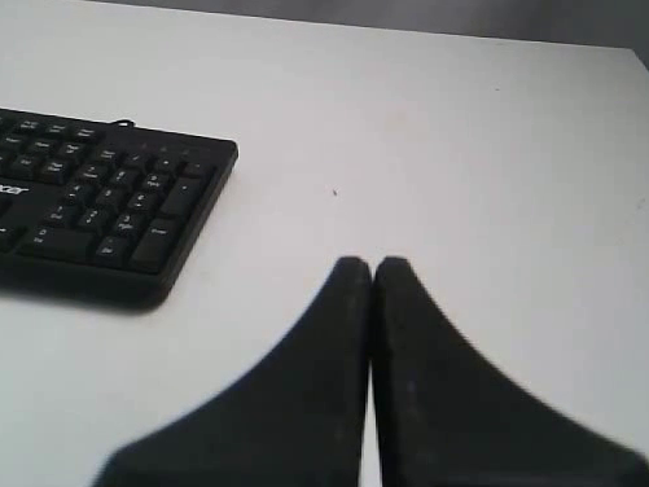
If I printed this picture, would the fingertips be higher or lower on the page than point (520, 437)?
In the picture, the fingertips appear higher than point (520, 437).

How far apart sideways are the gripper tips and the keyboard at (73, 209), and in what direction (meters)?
Close to 0.164 m left.

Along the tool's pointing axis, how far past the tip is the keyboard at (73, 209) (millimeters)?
Still 231 mm.

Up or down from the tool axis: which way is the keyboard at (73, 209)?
It's down in the gripper's frame.

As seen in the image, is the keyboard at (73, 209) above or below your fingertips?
In the image, the keyboard at (73, 209) is above the fingertips.

